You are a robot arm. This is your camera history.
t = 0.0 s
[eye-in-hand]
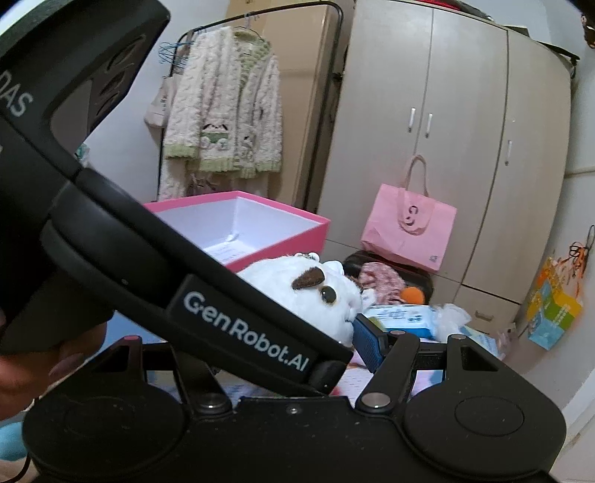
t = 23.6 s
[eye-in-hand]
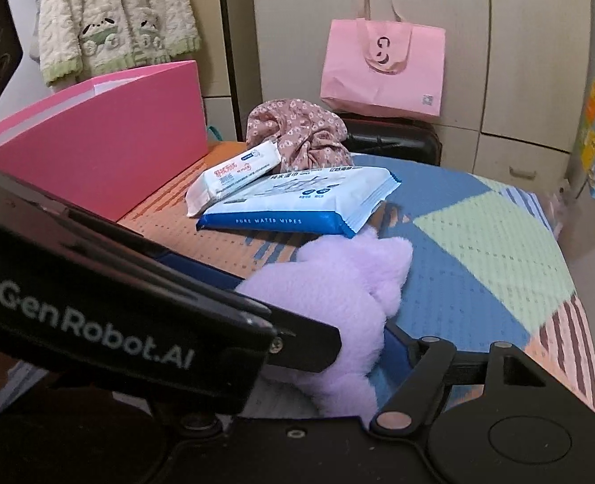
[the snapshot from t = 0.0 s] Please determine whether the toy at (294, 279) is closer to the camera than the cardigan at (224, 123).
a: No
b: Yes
b
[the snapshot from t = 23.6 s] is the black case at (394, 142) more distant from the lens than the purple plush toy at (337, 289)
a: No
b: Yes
b
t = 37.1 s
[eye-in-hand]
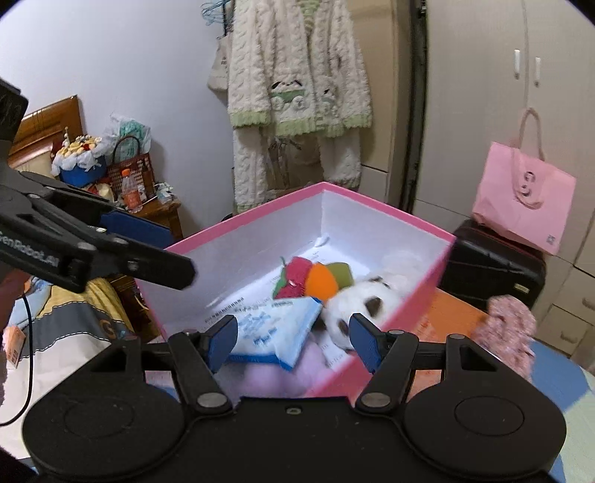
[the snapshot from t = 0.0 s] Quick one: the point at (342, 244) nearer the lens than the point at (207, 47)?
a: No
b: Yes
a
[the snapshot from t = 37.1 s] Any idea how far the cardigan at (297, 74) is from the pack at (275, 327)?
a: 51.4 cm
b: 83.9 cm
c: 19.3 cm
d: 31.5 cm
b
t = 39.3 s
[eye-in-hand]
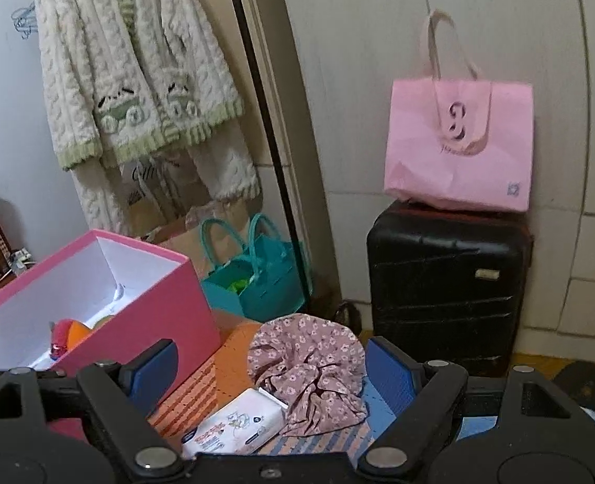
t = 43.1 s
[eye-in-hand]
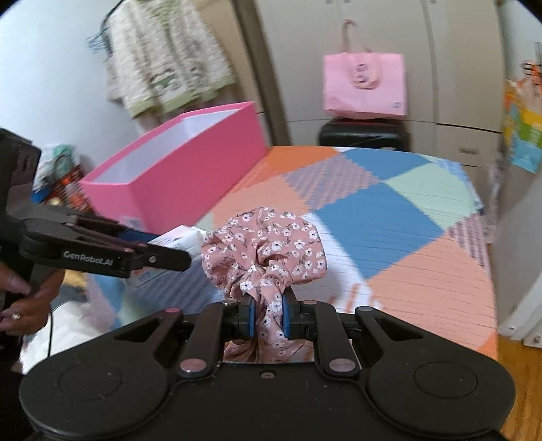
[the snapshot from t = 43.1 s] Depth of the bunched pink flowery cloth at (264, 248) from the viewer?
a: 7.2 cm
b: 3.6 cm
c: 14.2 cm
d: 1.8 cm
c
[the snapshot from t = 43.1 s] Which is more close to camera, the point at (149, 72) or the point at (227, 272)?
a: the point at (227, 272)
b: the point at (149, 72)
a
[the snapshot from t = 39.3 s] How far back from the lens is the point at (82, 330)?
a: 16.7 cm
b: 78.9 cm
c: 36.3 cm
c
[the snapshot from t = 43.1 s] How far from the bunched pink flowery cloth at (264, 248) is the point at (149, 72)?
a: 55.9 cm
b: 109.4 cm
b
